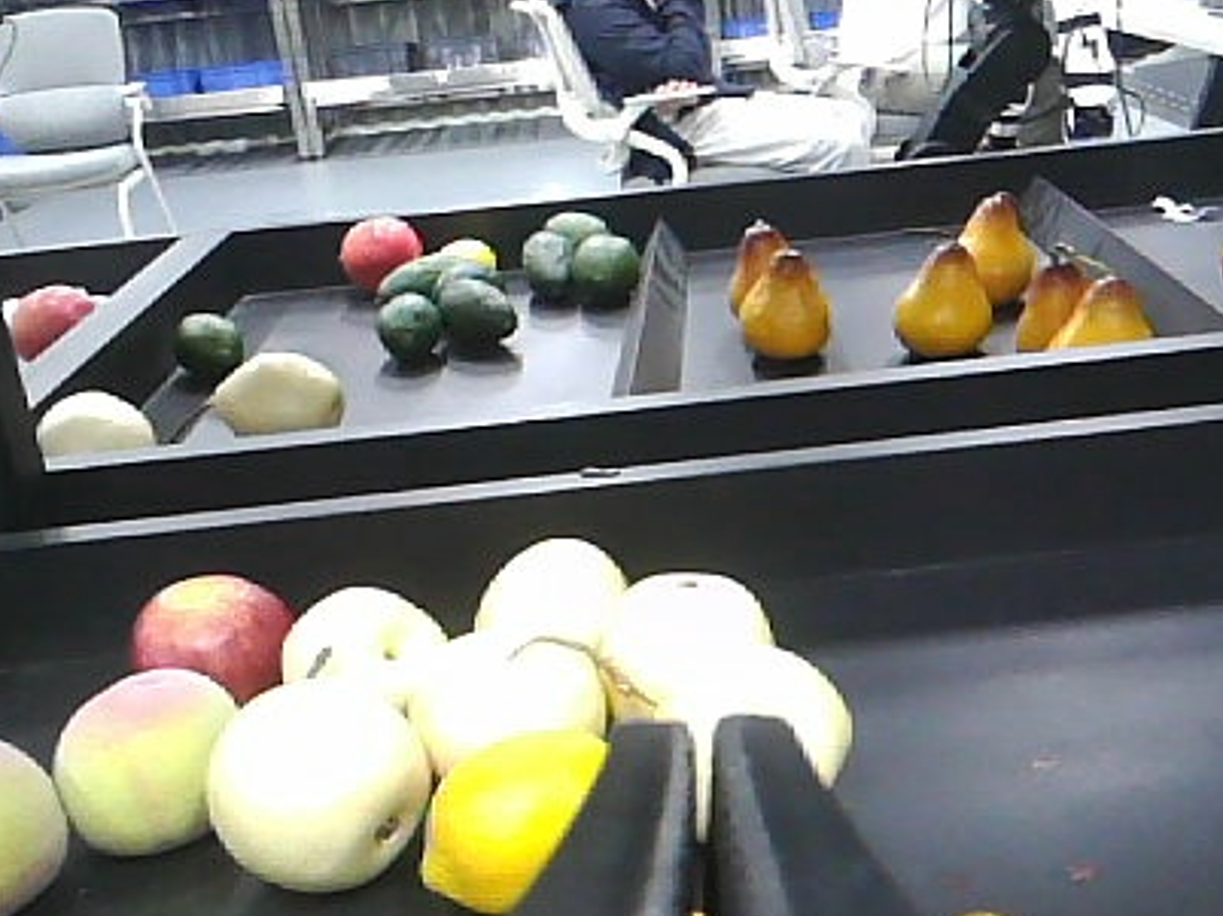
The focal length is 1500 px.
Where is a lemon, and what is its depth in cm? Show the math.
Position in the image: (503, 804)
Edges: (454, 899), (545, 730)
Size in pixels = sqrt((545 - 454)^2 + (899 - 730)^2) = 192 px
Physical size ≈ 7.0 cm
Depth = focal length * physical size / size in pixels = 1500 * 7.0 / 192 = 54.7 cm
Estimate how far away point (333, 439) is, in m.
0.912
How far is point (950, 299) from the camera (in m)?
1.158
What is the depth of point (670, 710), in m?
0.592
